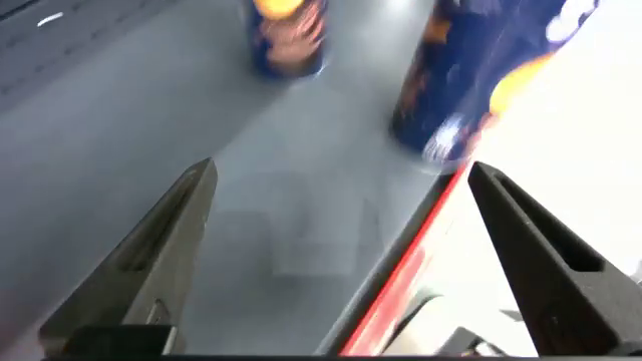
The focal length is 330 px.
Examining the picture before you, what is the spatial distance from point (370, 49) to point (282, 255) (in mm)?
196

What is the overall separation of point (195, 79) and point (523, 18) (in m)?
0.23

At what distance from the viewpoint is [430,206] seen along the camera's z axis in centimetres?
21.3

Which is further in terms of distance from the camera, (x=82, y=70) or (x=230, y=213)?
(x=82, y=70)

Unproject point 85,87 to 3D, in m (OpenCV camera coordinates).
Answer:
(-0.192, -0.083, 0.267)

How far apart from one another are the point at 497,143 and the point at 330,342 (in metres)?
0.20

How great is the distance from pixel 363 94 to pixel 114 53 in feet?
0.73

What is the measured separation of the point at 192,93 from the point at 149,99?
33 mm

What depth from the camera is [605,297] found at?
7.0 centimetres

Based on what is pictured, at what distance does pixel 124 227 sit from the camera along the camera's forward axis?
21.0cm

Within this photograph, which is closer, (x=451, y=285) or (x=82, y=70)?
(x=451, y=285)

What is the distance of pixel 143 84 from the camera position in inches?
10.55

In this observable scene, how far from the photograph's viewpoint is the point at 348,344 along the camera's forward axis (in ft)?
0.57

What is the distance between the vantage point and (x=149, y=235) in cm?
8.9

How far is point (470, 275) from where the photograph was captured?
0.21 metres

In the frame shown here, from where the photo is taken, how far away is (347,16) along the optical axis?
0.31 metres

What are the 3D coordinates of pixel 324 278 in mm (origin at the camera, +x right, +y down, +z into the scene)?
(3, 53, 192)

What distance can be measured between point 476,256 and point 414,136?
3.60 inches

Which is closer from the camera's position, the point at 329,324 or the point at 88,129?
the point at 329,324

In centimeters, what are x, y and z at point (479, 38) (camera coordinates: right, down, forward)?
(7.5, -6.9, 15.0)

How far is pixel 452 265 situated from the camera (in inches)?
8.45
